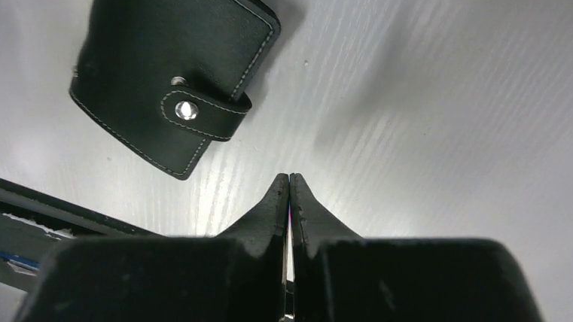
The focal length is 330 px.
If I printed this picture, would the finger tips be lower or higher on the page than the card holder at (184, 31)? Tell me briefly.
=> The finger tips are lower in the picture.
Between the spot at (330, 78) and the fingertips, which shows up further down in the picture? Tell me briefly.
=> The fingertips are further down in the picture.
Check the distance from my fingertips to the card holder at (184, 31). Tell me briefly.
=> I estimate 8.0 cm.
